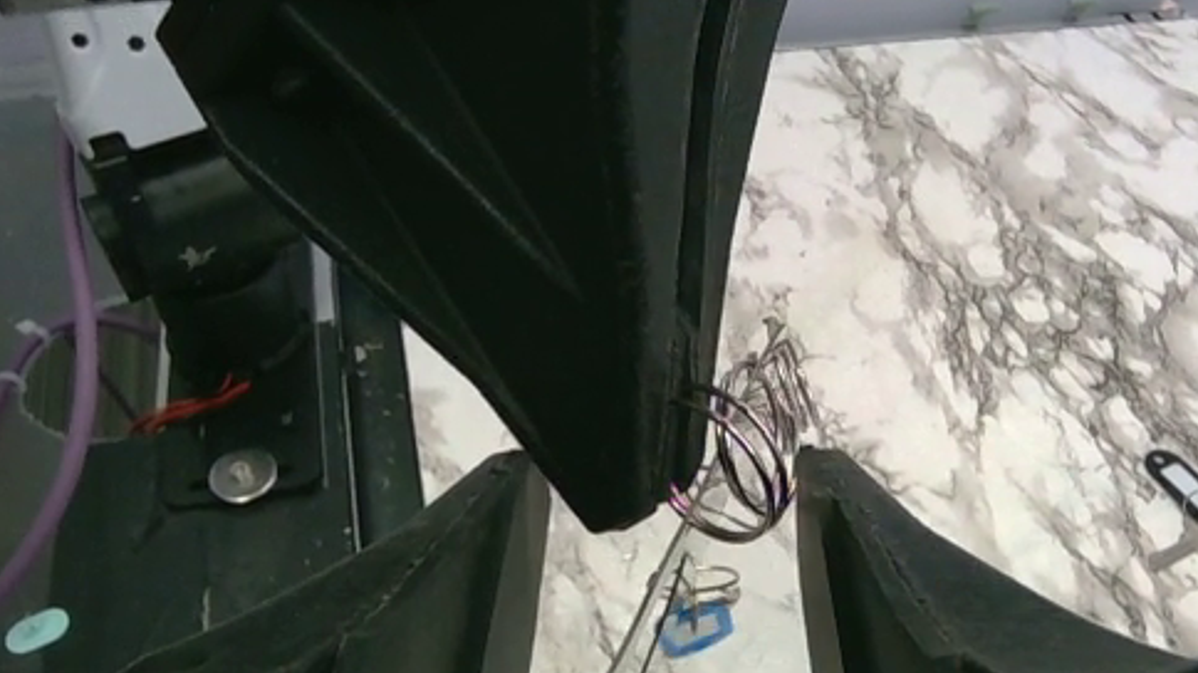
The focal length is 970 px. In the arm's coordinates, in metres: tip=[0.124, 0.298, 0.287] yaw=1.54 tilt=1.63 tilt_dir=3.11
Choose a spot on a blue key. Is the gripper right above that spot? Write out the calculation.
Blue key: at (699, 622)
Spot straight below the gripper: (667, 473)
Error right in the picture ~ 0.031 m
Error up in the picture ~ 0.118 m, ignoring height (the point only appears below the landing spot because of the viewpoint)
Picture right, in the arm's axes = (cos(yaw), sin(yaw)) = (cos(1.54), sin(1.54)) = (0.031, 1.000)
Picture up, in the arm's axes = (-sin(yaw), cos(yaw)) = (-1.000, 0.031)
Move = error right * picture right + error up * picture up = 0.031 * (0.031, 1.000) + 0.118 * (-1.000, 0.031) = (-0.117, 0.035) m
Target = tip + move = (0.124, 0.298) + (-0.117, 0.035) = (0.007, 0.333) m
Distance to move = sqrt((-0.117)**2 + 0.035**2) = 0.122 m
Lined up (within 0.02 m)? 0.122 >= 0.02, so no
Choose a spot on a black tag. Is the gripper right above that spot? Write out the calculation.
Black tag: at (1184, 481)
Spot straight below the gripper: (667, 473)
Error right in the picture ~ 0.283 m
Error up in the picture ~ 0.203 m
Picture right, in the arm's axes = (cos(yaw), sin(yaw)) = (cos(1.54), sin(1.54)) = (0.031, 1.000)
Picture up, in the arm's axes = (-sin(yaw), cos(yaw)) = (-1.000, 0.031)
Move = error right * picture right + error up * picture up = 0.283 * (0.031, 1.000) + 0.203 * (-1.000, 0.031) = (-0.194, 0.289) m
Target = tip + move = (0.124, 0.298) + (-0.194, 0.289) = (-0.070, 0.587) m
Distance to move = sqrt((-0.194)**2 + 0.289**2) = 0.348 m
Lined up (within 0.02 m)? 0.348 >= 0.02, so no
